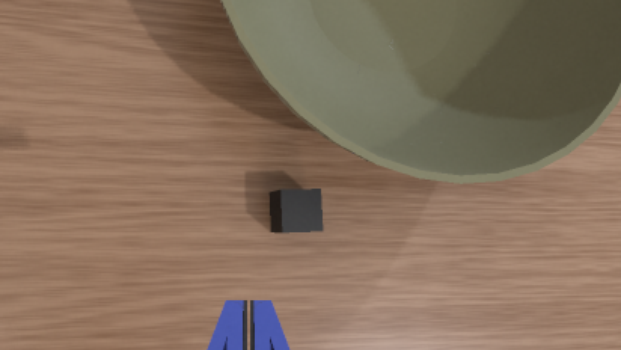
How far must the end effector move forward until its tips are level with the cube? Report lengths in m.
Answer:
about 0.095 m
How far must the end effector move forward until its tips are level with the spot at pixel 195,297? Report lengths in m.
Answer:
about 0.086 m
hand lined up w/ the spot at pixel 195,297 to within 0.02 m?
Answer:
no
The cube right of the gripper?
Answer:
yes
